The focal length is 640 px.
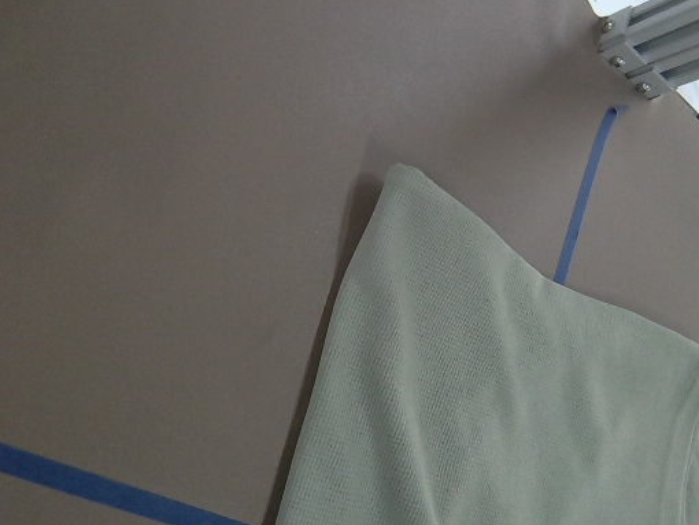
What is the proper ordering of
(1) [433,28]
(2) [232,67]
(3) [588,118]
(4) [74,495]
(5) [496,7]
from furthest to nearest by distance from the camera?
(3) [588,118]
(5) [496,7]
(1) [433,28]
(2) [232,67]
(4) [74,495]

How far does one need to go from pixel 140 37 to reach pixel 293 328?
6.05 inches

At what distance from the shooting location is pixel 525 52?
418mm

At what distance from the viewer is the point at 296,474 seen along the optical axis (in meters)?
0.309

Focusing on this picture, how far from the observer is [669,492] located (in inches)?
17.65

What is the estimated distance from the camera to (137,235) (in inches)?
11.24

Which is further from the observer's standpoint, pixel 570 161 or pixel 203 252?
pixel 570 161

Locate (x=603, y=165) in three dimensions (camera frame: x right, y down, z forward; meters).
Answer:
(0.182, -0.070, 0.448)

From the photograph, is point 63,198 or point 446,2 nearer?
point 63,198

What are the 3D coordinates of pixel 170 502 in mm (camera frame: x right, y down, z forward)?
(-78, 104, 282)

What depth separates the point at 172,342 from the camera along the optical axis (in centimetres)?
28.8

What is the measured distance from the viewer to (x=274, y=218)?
1.044ft

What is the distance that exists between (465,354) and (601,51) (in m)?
0.250

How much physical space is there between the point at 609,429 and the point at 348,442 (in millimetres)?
202

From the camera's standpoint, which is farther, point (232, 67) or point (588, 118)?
point (588, 118)

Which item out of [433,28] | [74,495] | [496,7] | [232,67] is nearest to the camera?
[74,495]

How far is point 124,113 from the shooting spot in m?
0.288

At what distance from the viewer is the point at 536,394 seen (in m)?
0.394

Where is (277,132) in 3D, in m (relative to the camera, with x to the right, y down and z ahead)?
(-0.036, -0.066, 0.324)

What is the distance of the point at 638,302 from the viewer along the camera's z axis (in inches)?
17.87

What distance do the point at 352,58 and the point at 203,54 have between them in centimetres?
8.4

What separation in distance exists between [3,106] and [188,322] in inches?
4.62

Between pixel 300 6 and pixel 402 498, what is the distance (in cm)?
26.5
